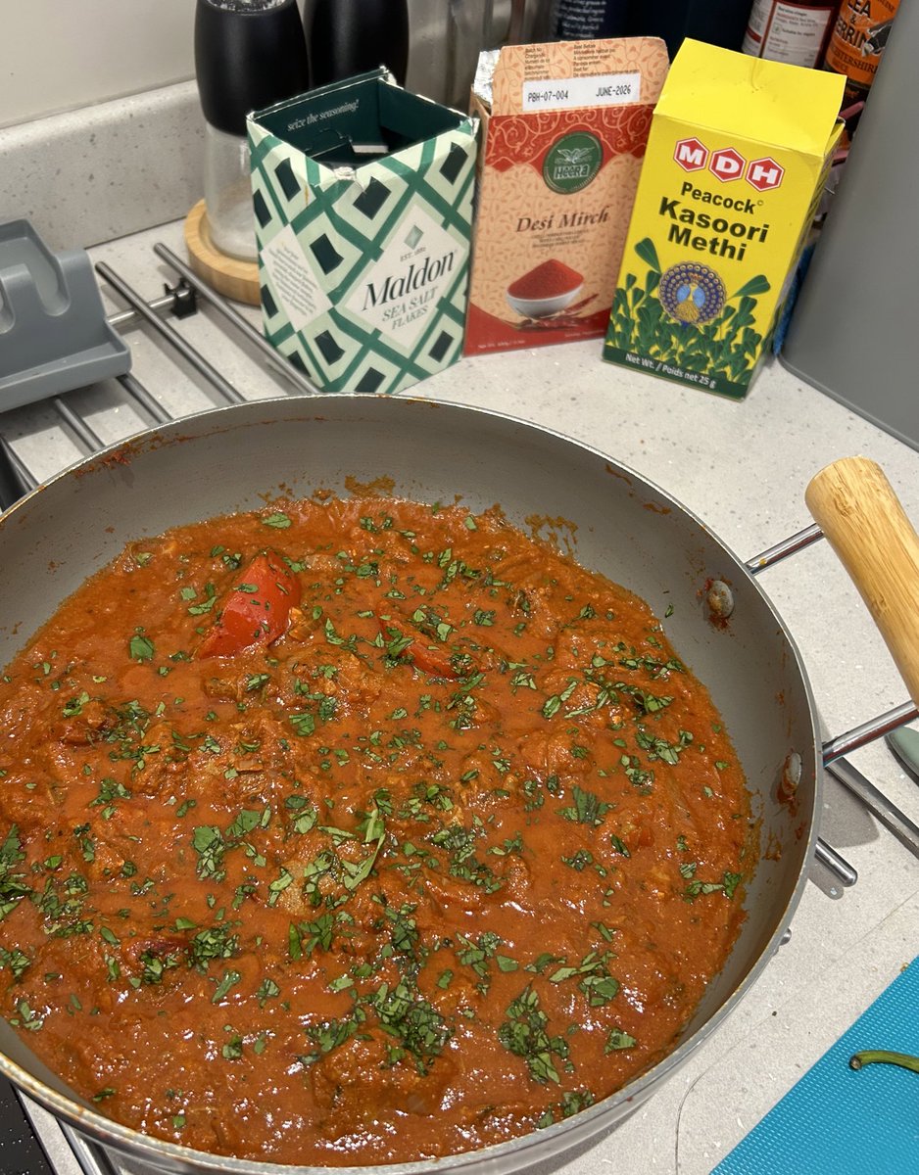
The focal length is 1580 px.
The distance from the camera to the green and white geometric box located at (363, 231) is 52.6 cm.
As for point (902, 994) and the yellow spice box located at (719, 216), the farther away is the yellow spice box located at (719, 216).
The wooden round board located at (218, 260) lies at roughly 60.3 cm from the camera.
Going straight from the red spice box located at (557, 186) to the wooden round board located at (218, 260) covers 13.6 cm.
